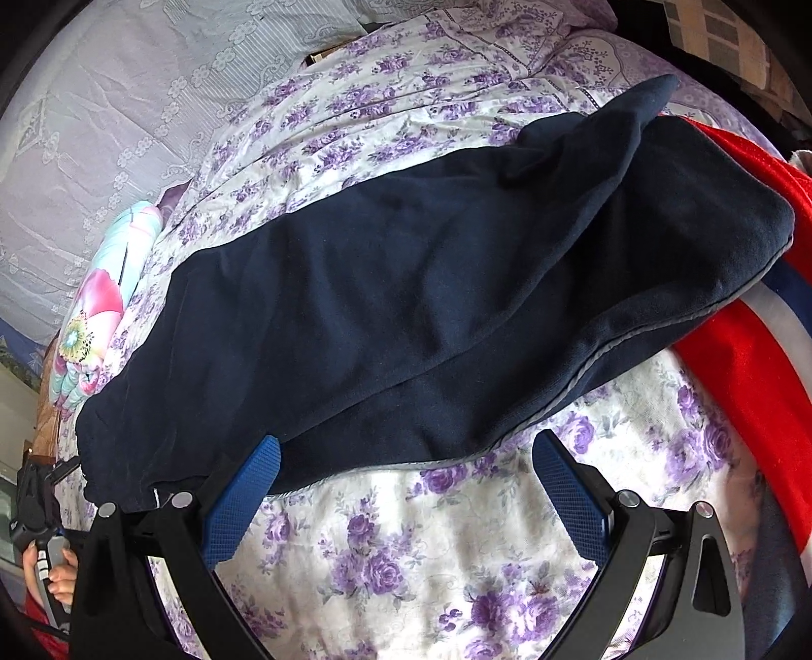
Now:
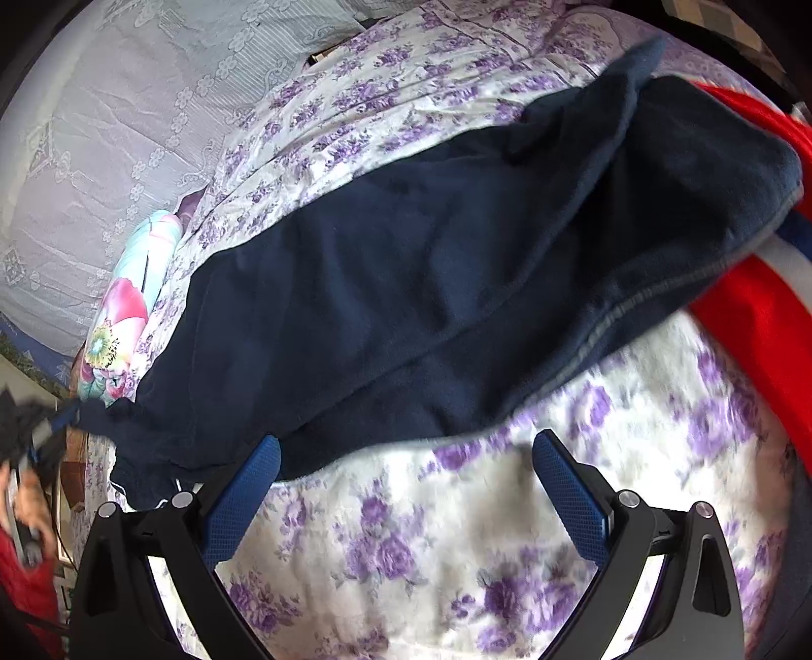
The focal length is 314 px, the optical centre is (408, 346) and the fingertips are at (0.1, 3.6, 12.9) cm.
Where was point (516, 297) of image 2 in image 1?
[506, 326]
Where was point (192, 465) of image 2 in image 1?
[170, 476]
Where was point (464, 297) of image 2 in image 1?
[456, 324]
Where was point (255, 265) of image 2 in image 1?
[239, 270]
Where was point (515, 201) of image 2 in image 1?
[510, 229]
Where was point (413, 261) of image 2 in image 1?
[406, 282]
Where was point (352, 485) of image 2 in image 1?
[339, 503]
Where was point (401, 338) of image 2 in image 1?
[391, 361]
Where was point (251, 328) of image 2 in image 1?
[232, 337]
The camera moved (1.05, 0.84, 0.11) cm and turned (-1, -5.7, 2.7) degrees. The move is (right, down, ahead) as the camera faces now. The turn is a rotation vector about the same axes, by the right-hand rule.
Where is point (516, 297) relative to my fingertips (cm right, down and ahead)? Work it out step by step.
Same point in image 1: (506, 326)
Lens distortion: small
Corrected for the turn = (506, 326) rotated by (1, 5.7, -2.7) degrees = (540, 314)
Parallax in x = 540 - 516 = 24 px
Pixels from centre = 540 - 408 = 132 px
Depth = (focal length × move right - pixels from centre × move ahead) / parallax = (314 × 1.05 - 132 × 0.11) / 24 = (329.7 - 14.52) / 24 = 315.18 / 24 = 13.1 cm
Right of the camera ≈ 4.8 cm
Down from the camera ≈ -2.2 cm
From the fingertips = (right, down, depth) - fingertips = (4.8, -2.2, 13.1) - (0.1, 3.6, 12.9) = (4.7, -5.8, 0.2) cm
Would closing now pinch that exact spot? no
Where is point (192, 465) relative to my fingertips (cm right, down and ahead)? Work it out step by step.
Same point in image 1: (170, 476)
Lens distortion: too large to triangulate
Depth by eye ≈ 16.1 cm
Right of the camera ≈ -14.4 cm
Down from the camera ≈ 7.9 cm
From the fingertips = (right, down, depth) - fingertips = (-14.4, 7.9, 16.1) - (0.1, 3.6, 12.9) = (-14.5, 4.3, 3.2) cm
Would closing now pinch that exact spot? no
